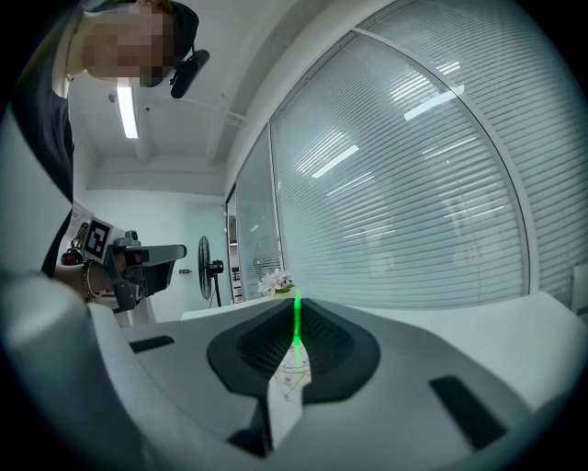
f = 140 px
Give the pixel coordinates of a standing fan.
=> x=204, y=268
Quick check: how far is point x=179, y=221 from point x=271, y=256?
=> Around 220.0 cm.
